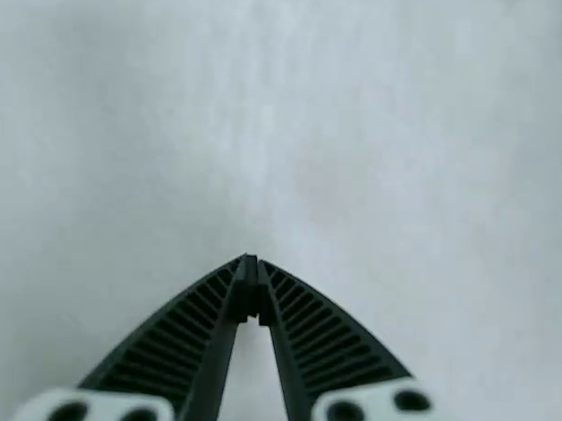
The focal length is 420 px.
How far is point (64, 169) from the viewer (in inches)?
6.44

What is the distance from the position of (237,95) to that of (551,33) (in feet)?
0.346

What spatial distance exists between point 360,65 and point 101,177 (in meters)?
0.105

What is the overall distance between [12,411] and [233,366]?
0.306 feet

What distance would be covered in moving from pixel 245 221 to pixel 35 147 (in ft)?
0.301

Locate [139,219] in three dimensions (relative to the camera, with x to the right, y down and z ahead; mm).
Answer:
(-53, 3, 156)

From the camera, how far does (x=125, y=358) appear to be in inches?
3.46

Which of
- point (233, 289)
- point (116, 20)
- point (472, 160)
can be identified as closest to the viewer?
point (233, 289)

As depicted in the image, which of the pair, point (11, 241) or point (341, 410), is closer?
point (341, 410)

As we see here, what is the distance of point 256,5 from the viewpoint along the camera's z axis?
152 mm

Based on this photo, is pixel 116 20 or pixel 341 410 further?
pixel 116 20

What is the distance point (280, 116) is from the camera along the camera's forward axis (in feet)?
0.487

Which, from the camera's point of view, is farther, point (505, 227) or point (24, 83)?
point (24, 83)

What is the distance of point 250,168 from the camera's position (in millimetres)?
150

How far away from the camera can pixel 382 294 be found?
0.457ft

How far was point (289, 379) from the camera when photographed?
86 mm

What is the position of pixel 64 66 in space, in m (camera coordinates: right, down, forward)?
(-0.086, -0.057, 0.166)

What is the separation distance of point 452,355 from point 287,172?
81 mm

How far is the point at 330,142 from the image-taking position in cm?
14.5

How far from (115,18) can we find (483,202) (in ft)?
0.496

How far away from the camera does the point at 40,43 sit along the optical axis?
0.552 ft

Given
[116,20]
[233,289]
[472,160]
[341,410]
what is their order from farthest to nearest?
[116,20]
[472,160]
[233,289]
[341,410]

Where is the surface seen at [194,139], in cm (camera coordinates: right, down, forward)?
(-3.2, -2.6, 15.4)
